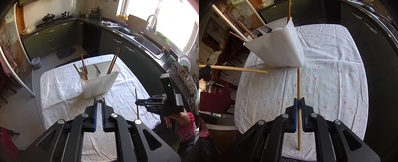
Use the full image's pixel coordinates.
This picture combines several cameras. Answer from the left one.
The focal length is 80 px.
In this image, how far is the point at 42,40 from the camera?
3.662 feet

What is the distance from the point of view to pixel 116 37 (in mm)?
767

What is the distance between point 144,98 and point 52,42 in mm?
1907

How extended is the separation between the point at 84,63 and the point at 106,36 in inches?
25.36

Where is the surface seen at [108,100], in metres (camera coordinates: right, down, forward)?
(0.049, 0.090, 0.369)

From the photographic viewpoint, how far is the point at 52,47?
1.43m

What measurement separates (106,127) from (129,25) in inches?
54.07

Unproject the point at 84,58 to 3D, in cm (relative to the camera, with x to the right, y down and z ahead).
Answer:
(-29.7, -48.9, 156.4)

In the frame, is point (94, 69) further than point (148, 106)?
Yes

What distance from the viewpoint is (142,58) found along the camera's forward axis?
63.0 cm

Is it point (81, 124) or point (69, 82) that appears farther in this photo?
point (69, 82)

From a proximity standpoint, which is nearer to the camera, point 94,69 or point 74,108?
point 94,69

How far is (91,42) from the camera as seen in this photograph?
49.32 inches

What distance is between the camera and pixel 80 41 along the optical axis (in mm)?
1650

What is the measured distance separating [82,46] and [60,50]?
0.58 meters

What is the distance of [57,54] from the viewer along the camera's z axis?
162.7 cm

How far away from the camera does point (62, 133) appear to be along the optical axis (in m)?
0.05

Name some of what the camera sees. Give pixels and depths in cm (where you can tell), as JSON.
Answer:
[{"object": "table", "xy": [59, 89], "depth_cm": 36.7}, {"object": "white slotted caddy", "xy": [99, 81], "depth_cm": 26.2}, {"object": "sink", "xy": [146, 43], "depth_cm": 83.4}, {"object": "wooden chopstick", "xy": [100, 100]}]
